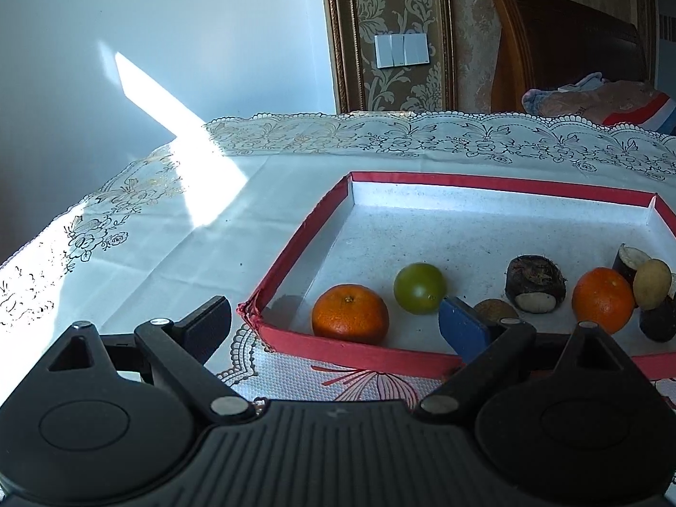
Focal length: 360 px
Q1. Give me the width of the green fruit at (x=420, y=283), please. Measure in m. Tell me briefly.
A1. Around 0.032 metres across.

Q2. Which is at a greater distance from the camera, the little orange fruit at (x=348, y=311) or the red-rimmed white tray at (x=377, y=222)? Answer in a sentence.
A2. The red-rimmed white tray is the more distant one.

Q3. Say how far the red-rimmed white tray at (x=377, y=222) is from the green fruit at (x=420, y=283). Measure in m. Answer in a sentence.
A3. My estimate is 0.117 metres.

